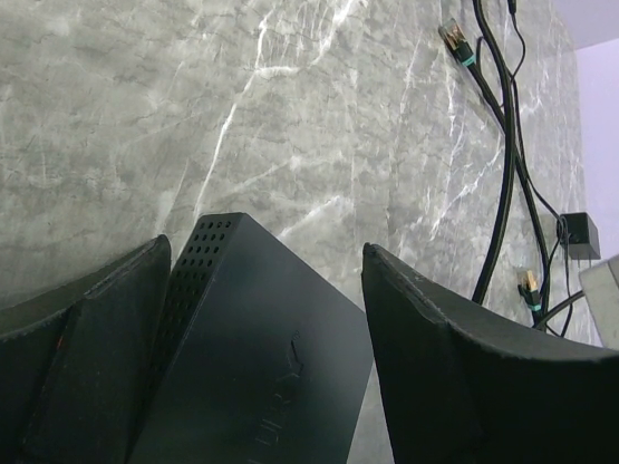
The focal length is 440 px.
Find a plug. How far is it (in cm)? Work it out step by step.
Pixel: (452, 34)
Endpoints: (445, 22), (470, 64)
Size in pixels = √((470 − 445)² + (64 − 22)²) = 49 px
Physical size ≈ 4.0 cm
Depth = focal length × physical size / size in pixels = 440 × 4.0 / 49 = 35.9 cm
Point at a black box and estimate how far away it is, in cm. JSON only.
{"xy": [266, 363], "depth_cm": 15.0}
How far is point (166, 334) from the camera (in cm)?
13.3
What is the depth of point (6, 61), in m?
0.124
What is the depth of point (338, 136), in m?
0.234
